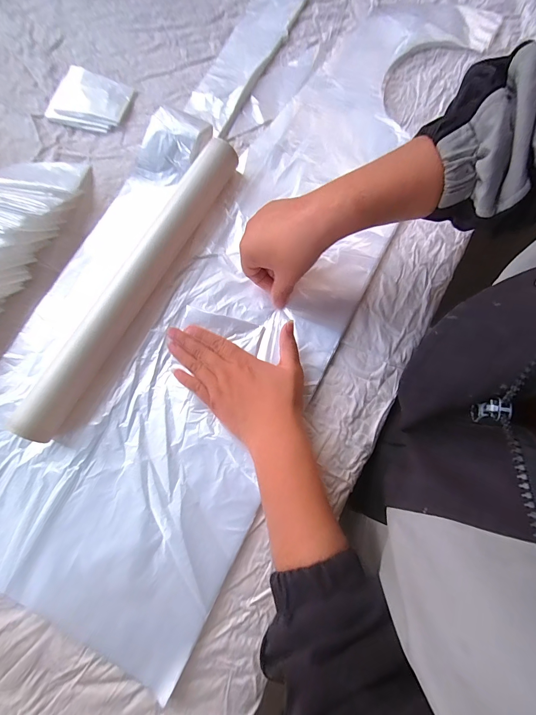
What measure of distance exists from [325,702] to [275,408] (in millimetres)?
188

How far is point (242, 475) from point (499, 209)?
313mm

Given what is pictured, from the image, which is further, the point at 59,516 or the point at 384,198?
the point at 59,516

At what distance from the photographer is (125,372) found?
13.44 inches

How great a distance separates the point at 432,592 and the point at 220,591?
20.4cm

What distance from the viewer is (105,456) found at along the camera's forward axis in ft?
1.05

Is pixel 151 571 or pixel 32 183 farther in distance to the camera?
pixel 32 183

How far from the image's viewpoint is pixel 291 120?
1.312 feet

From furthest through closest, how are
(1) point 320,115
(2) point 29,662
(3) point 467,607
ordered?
(1) point 320,115 > (2) point 29,662 > (3) point 467,607

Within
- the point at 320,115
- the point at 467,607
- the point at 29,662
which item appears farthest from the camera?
the point at 320,115

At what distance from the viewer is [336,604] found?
0.21m

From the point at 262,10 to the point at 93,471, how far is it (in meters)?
0.62

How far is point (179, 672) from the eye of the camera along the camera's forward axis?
11.18 inches

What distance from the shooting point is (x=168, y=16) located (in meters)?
0.45

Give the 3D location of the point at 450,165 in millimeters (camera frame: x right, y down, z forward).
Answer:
(136, -143, 241)

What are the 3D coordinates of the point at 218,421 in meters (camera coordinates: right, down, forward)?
(-0.050, 0.065, 0.330)

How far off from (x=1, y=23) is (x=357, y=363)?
66.3cm

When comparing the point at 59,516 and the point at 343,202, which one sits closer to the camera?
the point at 343,202

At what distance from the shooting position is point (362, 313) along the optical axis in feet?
1.17

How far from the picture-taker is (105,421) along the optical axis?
329 millimetres

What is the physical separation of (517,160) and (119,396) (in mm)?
389

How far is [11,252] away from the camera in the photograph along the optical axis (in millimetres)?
345

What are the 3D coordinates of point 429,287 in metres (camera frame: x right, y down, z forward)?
(0.182, -0.079, 0.365)
